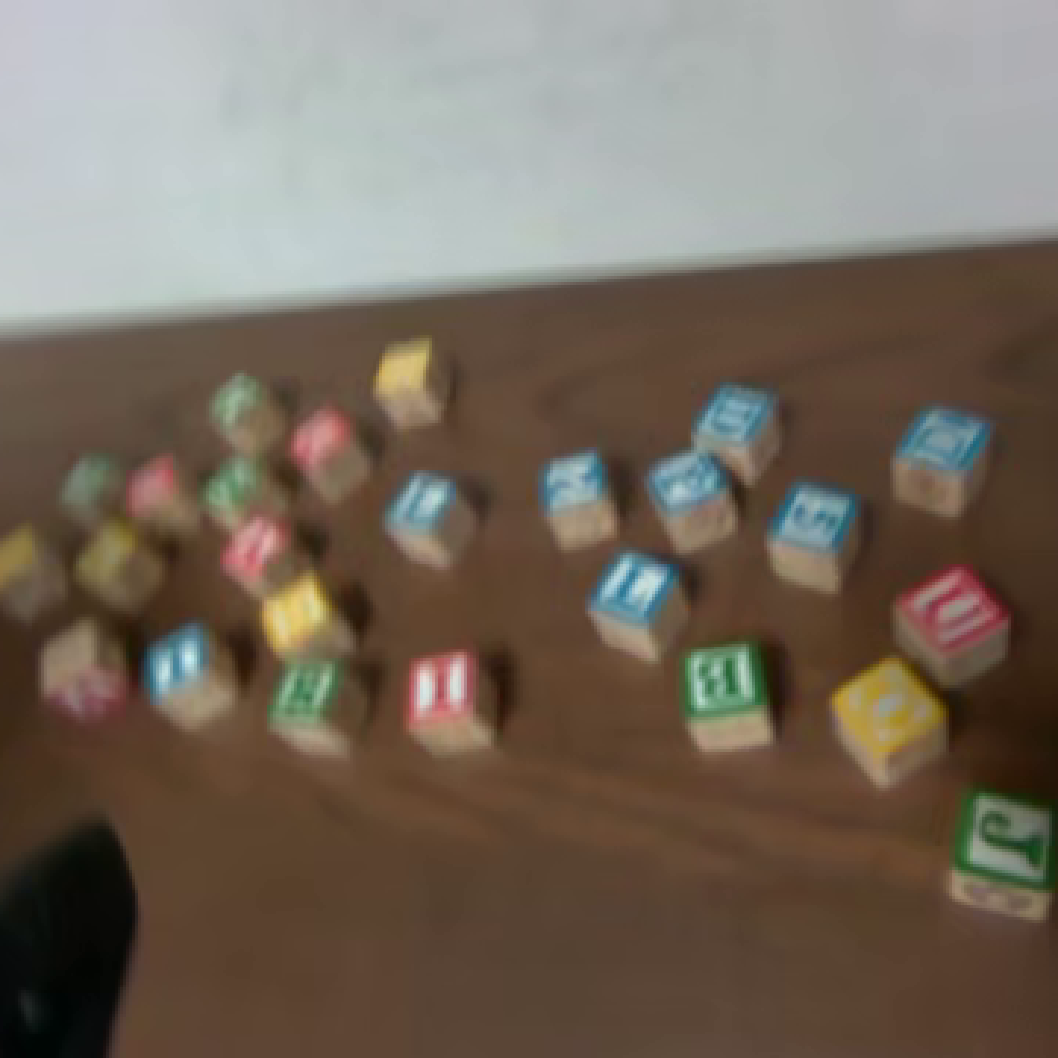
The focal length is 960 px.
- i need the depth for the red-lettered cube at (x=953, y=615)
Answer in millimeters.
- I'd say 360 mm.
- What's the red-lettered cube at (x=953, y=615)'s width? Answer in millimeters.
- About 38 mm.
